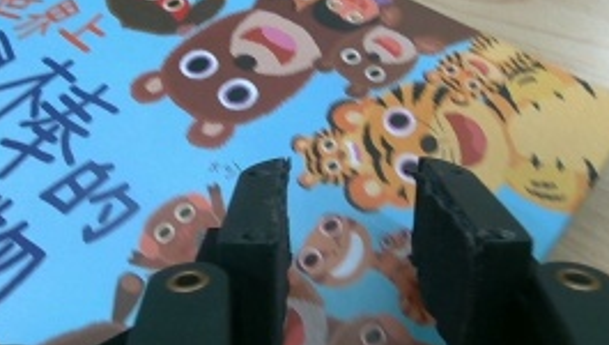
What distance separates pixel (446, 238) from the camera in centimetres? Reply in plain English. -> Pixel (446, 238) has a depth from the camera of 7.8 centimetres.
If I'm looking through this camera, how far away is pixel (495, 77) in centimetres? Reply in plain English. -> Measured from the camera, pixel (495, 77) is 14.3 centimetres away.
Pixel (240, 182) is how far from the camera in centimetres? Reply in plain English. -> The camera sees pixel (240, 182) at a depth of 8.9 centimetres.
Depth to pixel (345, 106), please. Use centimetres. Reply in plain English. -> The camera depth at pixel (345, 106) is 14.0 centimetres.
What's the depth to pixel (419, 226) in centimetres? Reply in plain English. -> Along the camera's viewing axis, pixel (419, 226) is 9.5 centimetres out.
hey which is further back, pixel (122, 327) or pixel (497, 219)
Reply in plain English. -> In this photo, of pixel (122, 327) and pixel (497, 219), the more distant one is pixel (122, 327).
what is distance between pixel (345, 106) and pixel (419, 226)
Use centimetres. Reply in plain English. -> Measured point to point, pixel (345, 106) and pixel (419, 226) are 5.4 centimetres apart.
